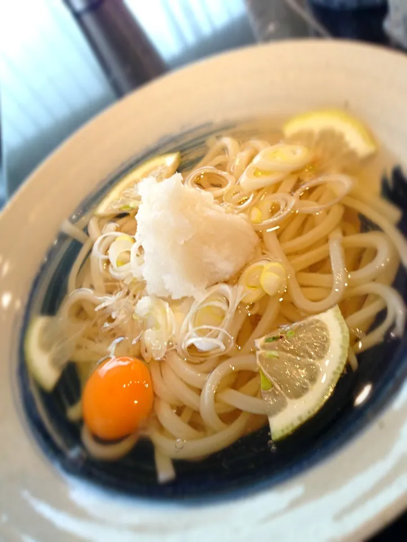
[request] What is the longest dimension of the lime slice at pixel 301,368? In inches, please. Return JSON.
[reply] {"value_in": 2.0}
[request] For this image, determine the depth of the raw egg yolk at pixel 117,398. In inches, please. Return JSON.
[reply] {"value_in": 10.4}
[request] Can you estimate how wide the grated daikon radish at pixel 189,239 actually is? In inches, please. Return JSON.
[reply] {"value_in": 1.8}
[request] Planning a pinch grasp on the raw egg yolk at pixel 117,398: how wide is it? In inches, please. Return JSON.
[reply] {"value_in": 1.3}
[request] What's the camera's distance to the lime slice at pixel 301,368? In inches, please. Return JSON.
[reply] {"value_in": 9.7}
